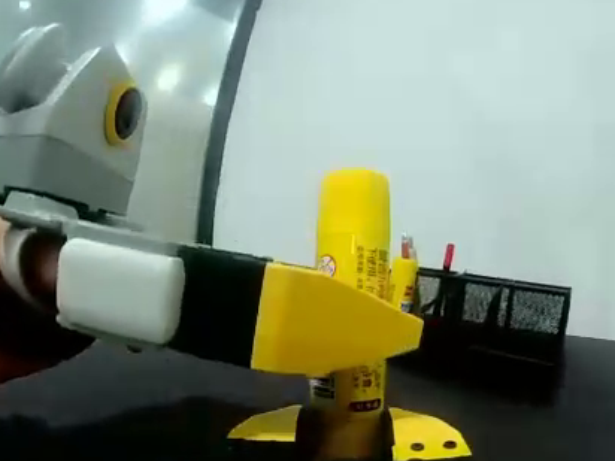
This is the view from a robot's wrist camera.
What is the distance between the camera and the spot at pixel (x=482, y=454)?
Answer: That's 13.7 centimetres.
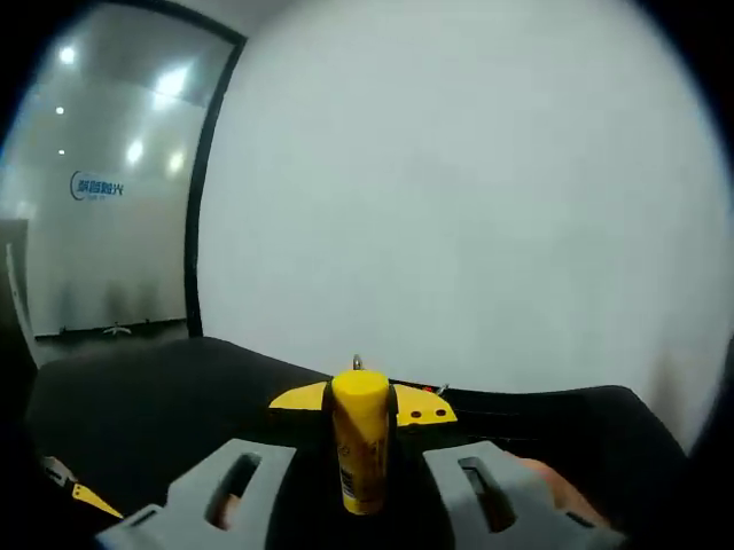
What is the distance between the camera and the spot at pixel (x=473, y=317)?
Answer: That's 36.8 centimetres.
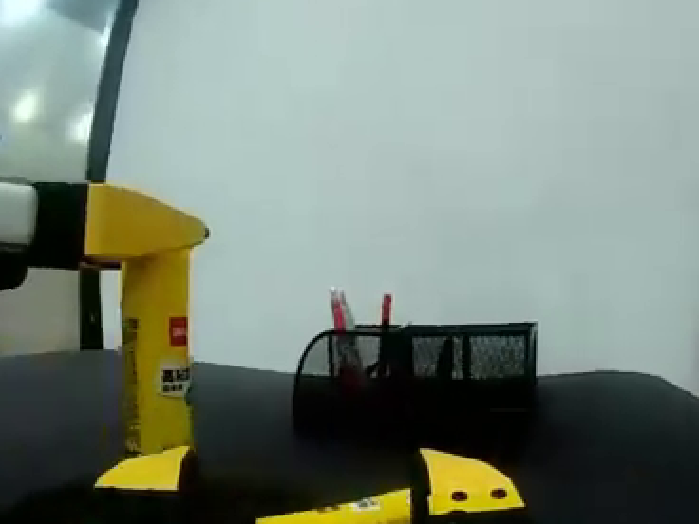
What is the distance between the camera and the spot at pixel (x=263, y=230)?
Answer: That's 75.9 centimetres.
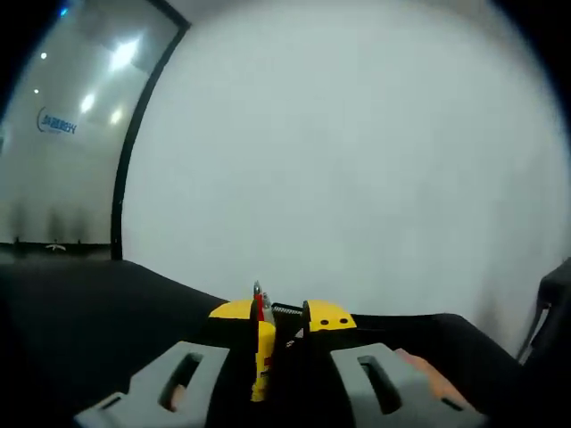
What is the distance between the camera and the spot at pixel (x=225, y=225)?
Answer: That's 46.8 centimetres.
